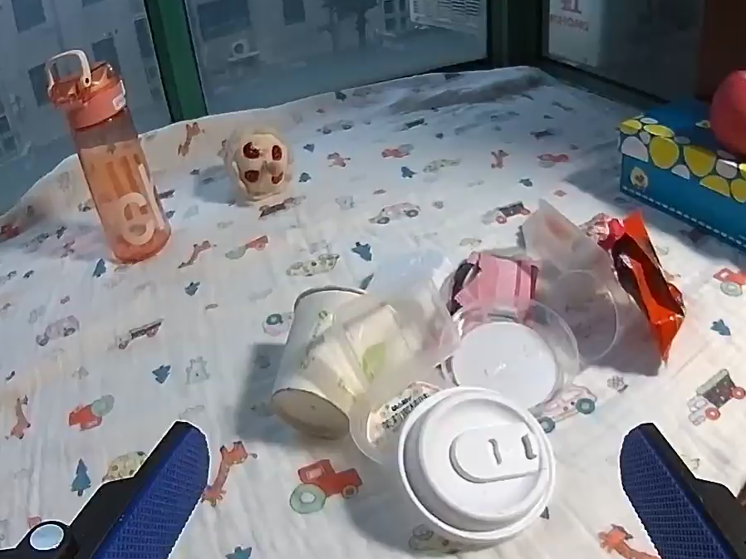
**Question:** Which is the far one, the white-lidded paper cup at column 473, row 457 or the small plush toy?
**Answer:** the small plush toy

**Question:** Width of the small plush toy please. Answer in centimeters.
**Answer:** 7 centimetres

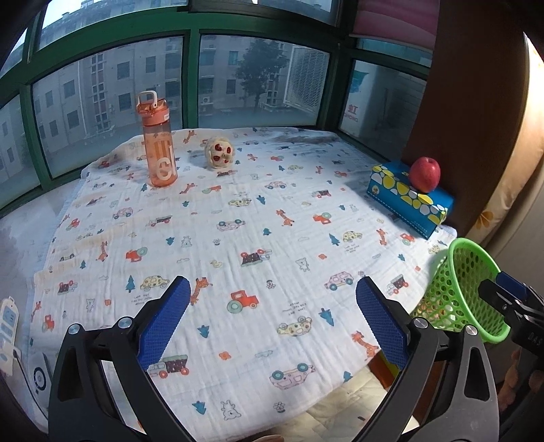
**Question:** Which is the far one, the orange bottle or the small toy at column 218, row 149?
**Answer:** the small toy

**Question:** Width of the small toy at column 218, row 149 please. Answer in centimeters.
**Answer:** 8 centimetres

